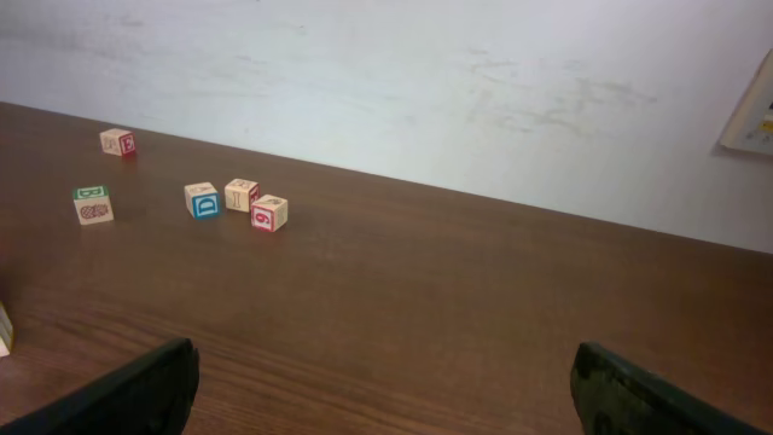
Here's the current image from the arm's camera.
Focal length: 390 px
| the red-lettered block at (269, 207) measured width | 0.04 m |
